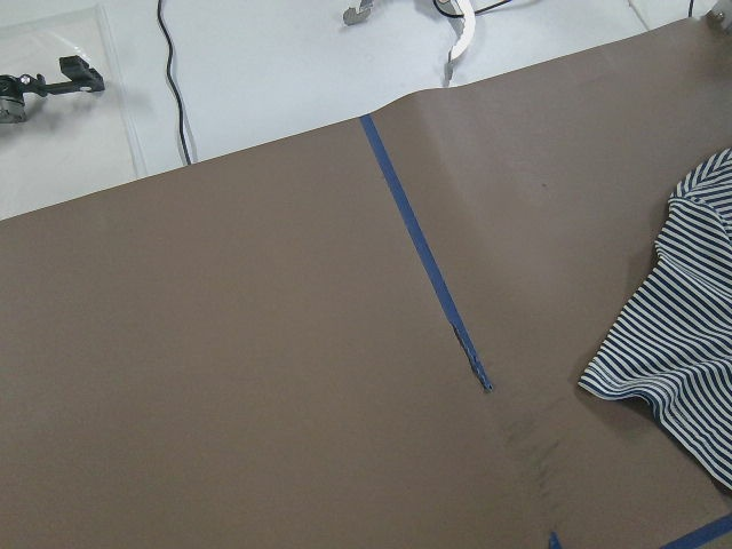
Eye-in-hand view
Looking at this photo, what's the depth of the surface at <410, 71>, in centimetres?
61.0

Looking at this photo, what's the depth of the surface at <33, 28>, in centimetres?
60.1

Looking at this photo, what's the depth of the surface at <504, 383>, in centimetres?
40.0

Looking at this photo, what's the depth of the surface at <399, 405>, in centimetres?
39.0

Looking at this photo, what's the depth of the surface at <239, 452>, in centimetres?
37.5

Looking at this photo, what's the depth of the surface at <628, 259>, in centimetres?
43.9

